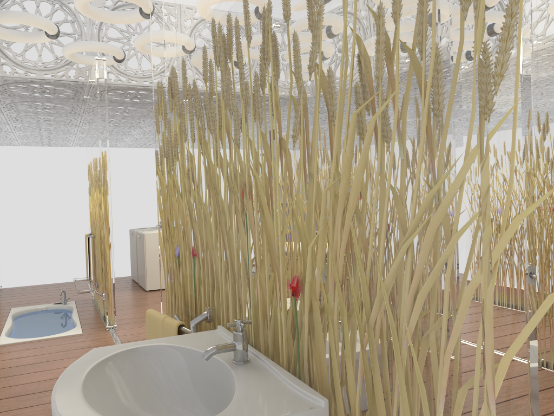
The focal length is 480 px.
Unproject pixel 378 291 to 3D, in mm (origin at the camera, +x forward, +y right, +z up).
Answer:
(704, 149, -122)

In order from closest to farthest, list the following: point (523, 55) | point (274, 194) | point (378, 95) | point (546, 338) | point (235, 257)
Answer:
point (523, 55) → point (378, 95) → point (274, 194) → point (235, 257) → point (546, 338)

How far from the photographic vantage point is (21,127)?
951 cm

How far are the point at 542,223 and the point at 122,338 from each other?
3493 millimetres

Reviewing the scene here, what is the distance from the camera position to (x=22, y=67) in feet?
19.6

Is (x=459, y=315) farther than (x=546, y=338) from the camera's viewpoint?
No

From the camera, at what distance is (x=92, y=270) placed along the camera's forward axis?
19.8 ft

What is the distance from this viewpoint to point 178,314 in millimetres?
1869

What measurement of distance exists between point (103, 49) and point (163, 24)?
4191 millimetres

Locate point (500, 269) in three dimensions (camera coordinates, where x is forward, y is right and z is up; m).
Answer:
(0.59, 0.28, -0.08)

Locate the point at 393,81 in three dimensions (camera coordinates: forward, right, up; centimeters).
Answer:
(66, 16, 17)

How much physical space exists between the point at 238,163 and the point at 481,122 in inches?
29.6

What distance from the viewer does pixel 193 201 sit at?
1.60 m

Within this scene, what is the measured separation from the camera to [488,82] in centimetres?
59

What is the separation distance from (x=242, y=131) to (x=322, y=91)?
39 centimetres

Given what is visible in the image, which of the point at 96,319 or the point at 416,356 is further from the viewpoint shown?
the point at 96,319

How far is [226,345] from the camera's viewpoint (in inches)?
42.7

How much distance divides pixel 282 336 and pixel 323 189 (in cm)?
36

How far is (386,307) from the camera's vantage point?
2.26 feet

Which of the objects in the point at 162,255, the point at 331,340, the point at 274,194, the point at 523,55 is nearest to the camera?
the point at 523,55

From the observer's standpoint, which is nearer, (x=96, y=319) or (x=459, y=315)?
(x=459, y=315)

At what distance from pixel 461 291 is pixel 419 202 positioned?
0.41 feet

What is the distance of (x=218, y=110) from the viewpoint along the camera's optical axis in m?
1.34
